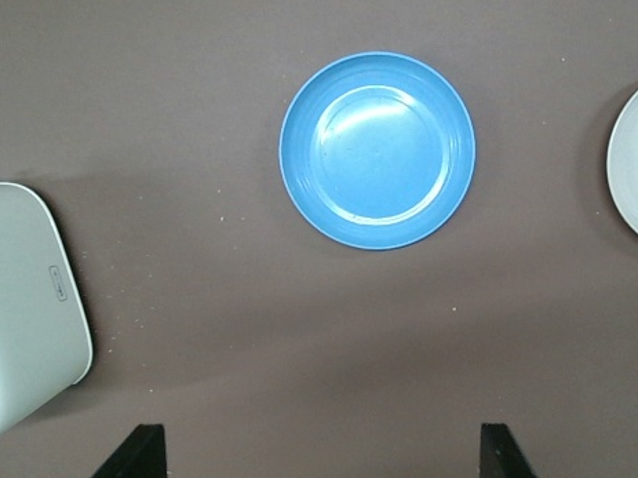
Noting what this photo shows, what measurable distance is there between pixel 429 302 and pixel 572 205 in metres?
0.185

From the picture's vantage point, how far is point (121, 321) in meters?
0.612

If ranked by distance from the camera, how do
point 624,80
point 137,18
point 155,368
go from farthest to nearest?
point 155,368 → point 137,18 → point 624,80

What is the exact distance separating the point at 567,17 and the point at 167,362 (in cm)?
56.8

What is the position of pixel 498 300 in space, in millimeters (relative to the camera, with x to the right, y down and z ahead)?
(196, 68, 573)

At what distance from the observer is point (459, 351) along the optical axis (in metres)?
0.584

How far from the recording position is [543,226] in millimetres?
557

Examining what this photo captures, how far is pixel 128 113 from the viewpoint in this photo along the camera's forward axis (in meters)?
0.578

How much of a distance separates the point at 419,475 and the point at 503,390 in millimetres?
139

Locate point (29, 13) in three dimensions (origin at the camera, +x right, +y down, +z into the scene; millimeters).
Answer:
(-300, -235, 572)

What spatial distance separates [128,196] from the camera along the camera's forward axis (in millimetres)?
591

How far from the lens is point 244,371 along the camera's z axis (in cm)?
60.9

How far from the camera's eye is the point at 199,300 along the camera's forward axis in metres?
0.602

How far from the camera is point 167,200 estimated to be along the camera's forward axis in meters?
0.588

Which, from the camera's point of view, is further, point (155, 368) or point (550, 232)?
point (155, 368)

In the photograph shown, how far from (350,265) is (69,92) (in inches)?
13.77

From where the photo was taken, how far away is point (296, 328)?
0.597 m

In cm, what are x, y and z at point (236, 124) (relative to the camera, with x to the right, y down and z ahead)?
(-8.6, -12.1, 57.0)

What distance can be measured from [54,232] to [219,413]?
26.7cm

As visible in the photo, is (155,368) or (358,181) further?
(155,368)

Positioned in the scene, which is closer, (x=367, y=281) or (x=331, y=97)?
(x=331, y=97)

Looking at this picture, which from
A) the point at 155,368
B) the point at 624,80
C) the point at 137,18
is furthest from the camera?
the point at 155,368

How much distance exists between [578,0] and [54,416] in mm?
733
